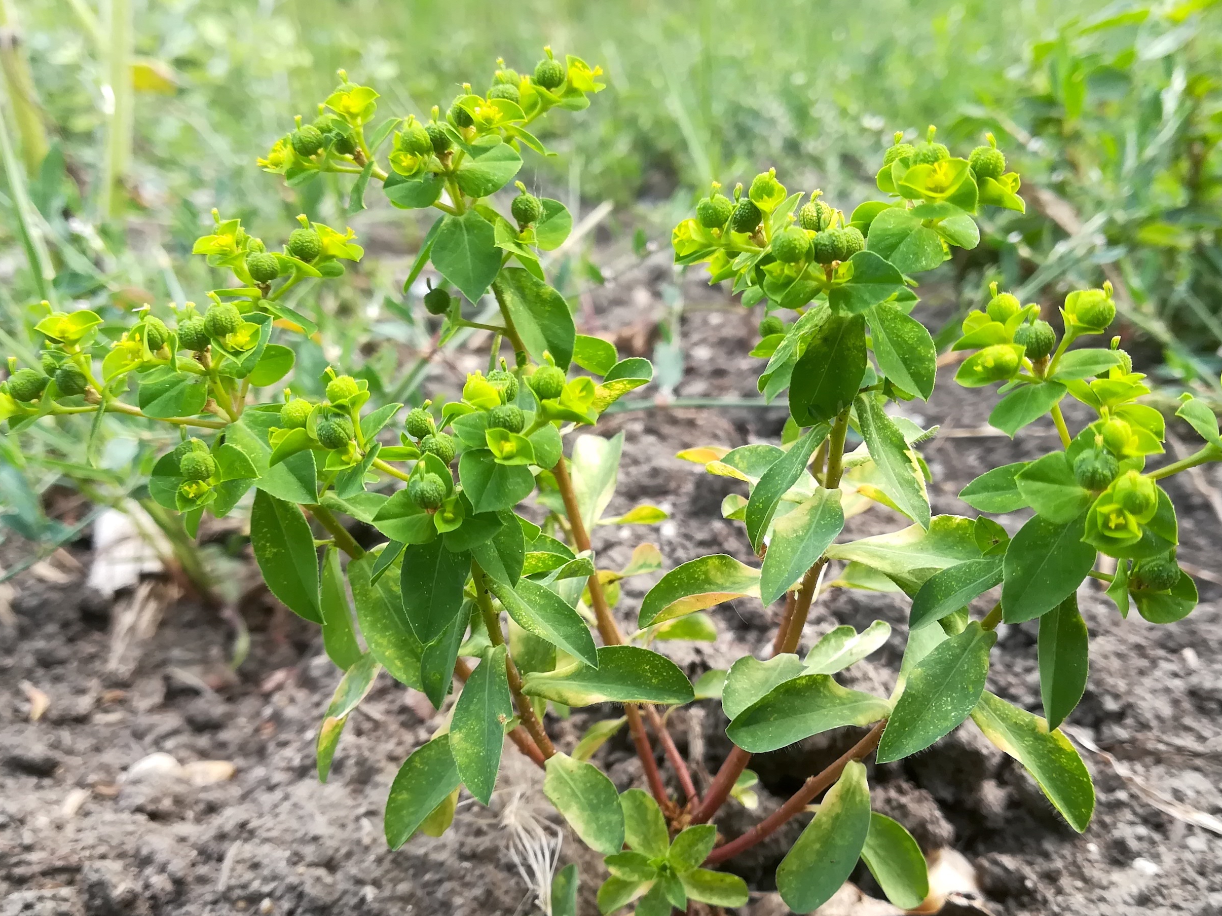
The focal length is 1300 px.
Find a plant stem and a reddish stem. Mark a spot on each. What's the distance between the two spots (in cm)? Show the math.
Plant stem: at (784, 633), depth ≈ 18.4 cm
Reddish stem: at (799, 798), depth ≈ 18.2 cm
Gap in the image plane ≈ 2.3 cm
Depth gap = 18.4 - 18.2 = 0.2 cm
Straight-line distance = √(gap in the image plane² + depth gap²) = √(2.3² + 0.2²) = 2.3 cm
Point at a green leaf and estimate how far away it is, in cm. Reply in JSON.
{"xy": [922, 548], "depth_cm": 16.7}
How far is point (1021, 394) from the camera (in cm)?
14.7
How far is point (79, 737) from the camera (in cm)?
26.2
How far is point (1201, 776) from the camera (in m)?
0.22
